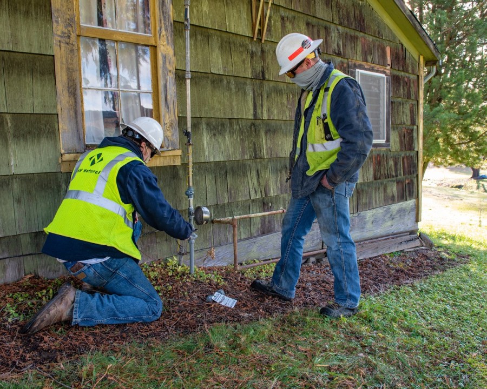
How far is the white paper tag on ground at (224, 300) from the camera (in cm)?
327.0
